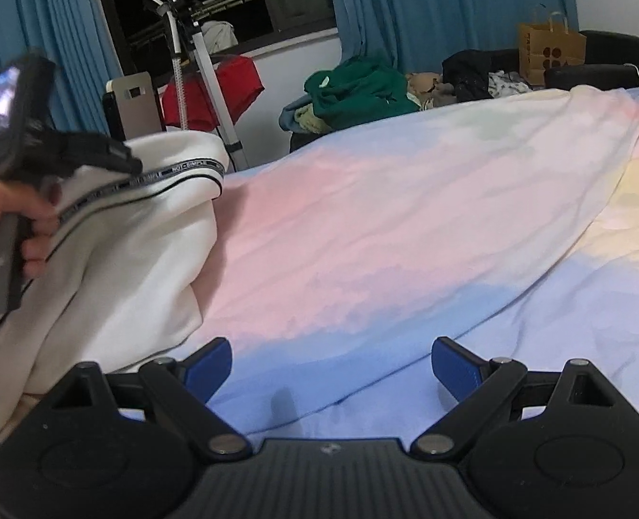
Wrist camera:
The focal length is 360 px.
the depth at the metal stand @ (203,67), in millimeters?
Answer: 958 millimeters or so.
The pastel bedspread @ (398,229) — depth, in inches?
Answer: Roughly 13.7 inches.
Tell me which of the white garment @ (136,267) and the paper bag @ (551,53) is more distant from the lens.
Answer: It would be the paper bag.
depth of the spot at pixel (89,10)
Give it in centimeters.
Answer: It's roughly 114.6 centimeters from the lens.
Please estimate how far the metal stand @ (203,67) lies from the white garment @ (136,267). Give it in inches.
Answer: approx 35.8 inches
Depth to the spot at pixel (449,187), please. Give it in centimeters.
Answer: Approximately 38.5 centimeters.
